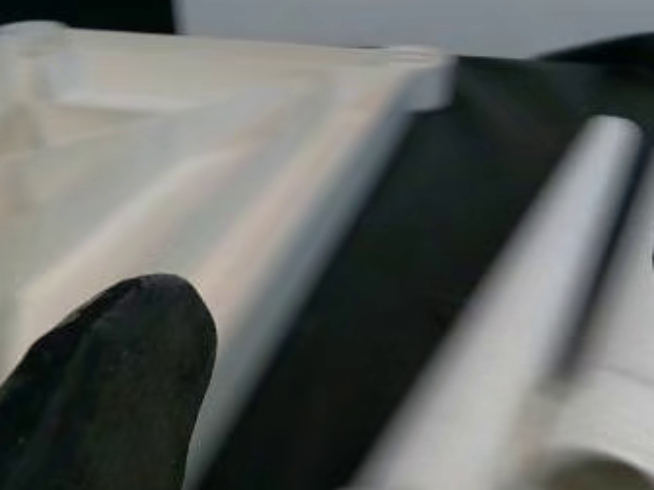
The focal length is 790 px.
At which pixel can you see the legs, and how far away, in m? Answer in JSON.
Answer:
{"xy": [512, 354], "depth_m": 0.206}

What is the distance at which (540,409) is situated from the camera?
191 mm

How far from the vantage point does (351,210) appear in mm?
353

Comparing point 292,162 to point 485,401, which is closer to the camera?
point 485,401

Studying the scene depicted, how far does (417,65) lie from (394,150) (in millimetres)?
100

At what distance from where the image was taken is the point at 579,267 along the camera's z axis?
253 mm

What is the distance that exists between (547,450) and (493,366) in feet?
0.096

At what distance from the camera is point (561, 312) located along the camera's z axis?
228mm

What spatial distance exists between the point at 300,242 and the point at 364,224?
0.169 ft

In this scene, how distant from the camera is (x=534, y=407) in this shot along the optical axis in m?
0.191

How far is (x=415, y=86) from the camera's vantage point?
1.606ft

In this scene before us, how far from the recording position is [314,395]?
240 millimetres

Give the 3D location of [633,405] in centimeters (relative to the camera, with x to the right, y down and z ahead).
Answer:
(6.8, 3.5, 17.3)

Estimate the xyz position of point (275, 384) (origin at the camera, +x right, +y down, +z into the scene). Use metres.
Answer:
(-0.015, 0.043, 0.248)

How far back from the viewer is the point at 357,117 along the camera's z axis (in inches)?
16.34

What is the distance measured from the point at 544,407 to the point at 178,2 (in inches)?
27.44

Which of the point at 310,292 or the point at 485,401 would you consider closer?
the point at 485,401

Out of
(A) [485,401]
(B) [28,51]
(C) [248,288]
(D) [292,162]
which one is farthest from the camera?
(B) [28,51]
